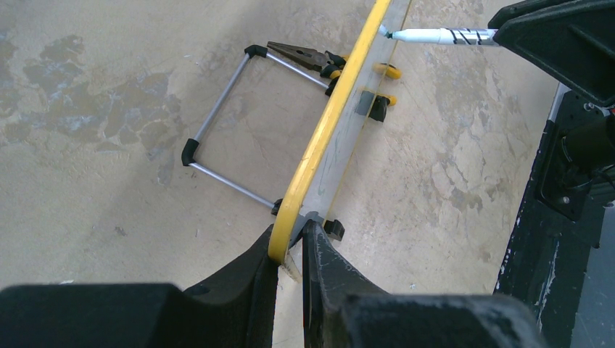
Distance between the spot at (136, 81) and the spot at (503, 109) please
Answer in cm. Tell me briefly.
Between the spot at (136, 81) and the spot at (503, 109), the distance is 45.8 centimeters.
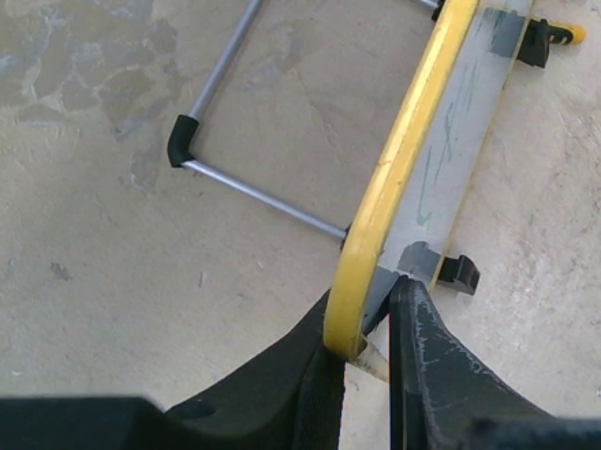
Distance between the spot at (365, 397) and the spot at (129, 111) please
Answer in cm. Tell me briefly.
Between the spot at (365, 397) and the spot at (129, 111), the distance is 18.8 centimeters.
